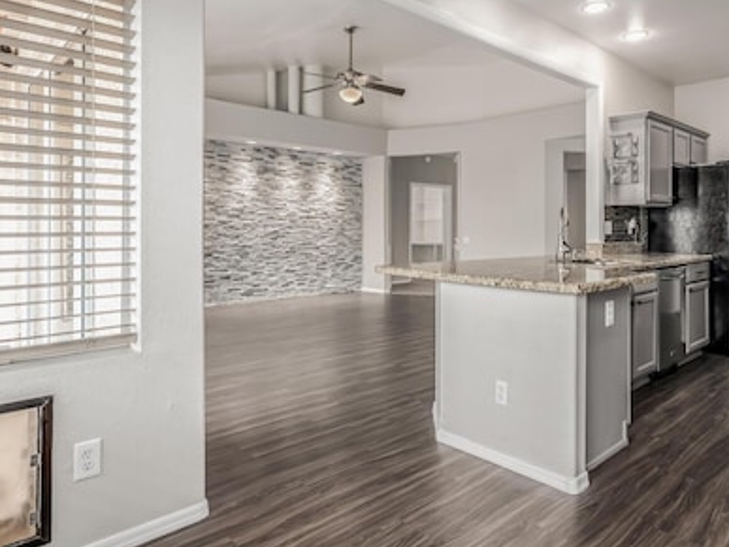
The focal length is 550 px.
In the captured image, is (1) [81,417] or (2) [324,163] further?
(2) [324,163]

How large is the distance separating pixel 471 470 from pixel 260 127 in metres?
6.23

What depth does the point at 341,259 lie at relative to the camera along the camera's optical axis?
9637mm

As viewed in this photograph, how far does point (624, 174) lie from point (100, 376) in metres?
4.29

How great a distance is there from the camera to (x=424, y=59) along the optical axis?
7.40m

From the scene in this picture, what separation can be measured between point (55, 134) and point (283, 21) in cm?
413

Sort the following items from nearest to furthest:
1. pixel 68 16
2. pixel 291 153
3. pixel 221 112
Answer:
pixel 68 16 < pixel 221 112 < pixel 291 153

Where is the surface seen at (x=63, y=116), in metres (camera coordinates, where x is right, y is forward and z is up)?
(-1.01, 1.91, 0.54)

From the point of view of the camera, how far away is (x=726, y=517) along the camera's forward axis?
7.33ft

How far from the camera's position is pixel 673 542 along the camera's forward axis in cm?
208

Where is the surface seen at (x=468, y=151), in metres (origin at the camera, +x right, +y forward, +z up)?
(1.63, 8.39, 1.90)

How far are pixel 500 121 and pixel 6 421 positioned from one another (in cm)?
734

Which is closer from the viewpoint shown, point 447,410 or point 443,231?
point 447,410

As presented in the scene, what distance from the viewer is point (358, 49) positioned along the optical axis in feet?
21.7

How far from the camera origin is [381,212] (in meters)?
9.45

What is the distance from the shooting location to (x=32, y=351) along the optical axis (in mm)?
1915

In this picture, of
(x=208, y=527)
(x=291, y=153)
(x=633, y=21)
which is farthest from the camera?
(x=291, y=153)

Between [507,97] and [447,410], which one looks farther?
[507,97]

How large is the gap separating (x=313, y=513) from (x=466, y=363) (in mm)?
1080

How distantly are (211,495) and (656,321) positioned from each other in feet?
10.5

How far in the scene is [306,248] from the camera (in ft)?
30.1

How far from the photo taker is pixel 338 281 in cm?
962

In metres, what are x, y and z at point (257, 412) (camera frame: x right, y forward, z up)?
(-0.66, 3.62, -0.86)
